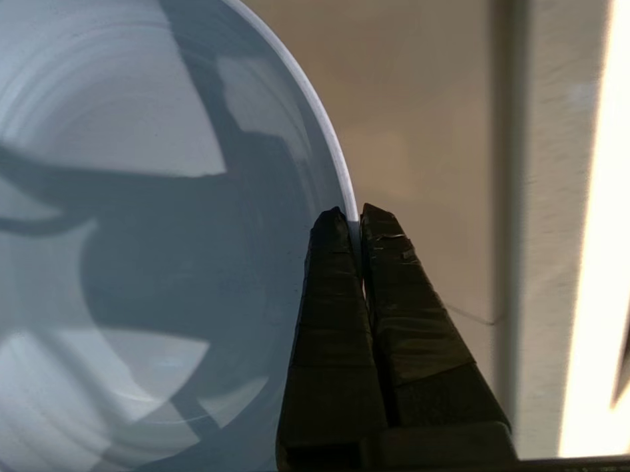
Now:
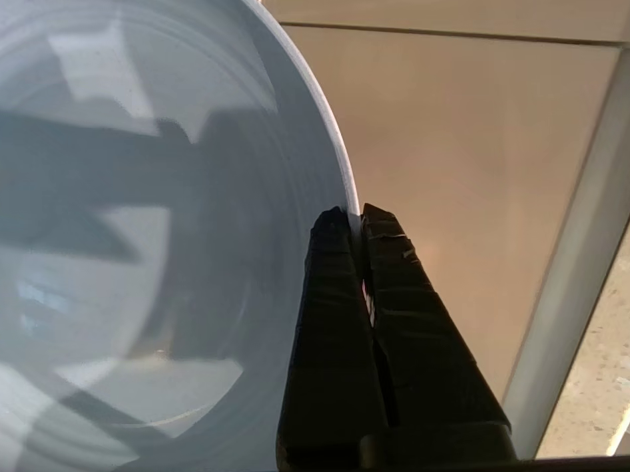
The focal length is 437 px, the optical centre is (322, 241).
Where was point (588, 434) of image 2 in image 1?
[551, 287]
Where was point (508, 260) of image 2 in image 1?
[440, 130]
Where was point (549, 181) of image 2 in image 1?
[446, 38]
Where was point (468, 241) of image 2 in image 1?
[407, 121]
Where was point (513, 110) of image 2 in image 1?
out of view
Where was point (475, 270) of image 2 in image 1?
[419, 148]
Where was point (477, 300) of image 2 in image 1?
[429, 177]
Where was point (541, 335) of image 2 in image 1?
[486, 197]
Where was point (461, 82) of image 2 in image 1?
out of view
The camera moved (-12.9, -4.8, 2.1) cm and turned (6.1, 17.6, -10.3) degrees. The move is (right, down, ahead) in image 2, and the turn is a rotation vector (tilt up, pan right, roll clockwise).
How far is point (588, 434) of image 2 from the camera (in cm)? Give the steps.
Match in image 1: (551, 287)
Lens distortion: small
Without the rotation = (551, 287) rotated by (-6.1, -17.6, 10.3) degrees = (388, 354)
Parallax in x = 388 − 588 = -200 px
Pixels from centre = 388 − 322 = 66 px
Depth = (focal length × move right − pixels from centre × move ahead) / parallax = (437 × (-12.9) − 66 × 2.1) / (-200) = (-5637.3 − 138.6) / (-200) = -5775.9 / (-200) = 28.9 cm
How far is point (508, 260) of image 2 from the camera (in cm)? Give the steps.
Match in image 1: (440, 130)
Lens distortion: small
Without the rotation = (440, 130) rotated by (-6.1, -17.6, 10.3) degrees = (315, 192)
Parallax in x = 315 − 508 = -193 px
Pixels from centre = 315 − 322 = -7 px
Depth = (focal length × move right − pixels from centre × move ahead) / parallax = (437 × (-12.9) − (-7) × 2.1) / (-193) = (-5637.3 − (-14.7)) / (-193) = -5622.6 / (-193) = 29.1 cm
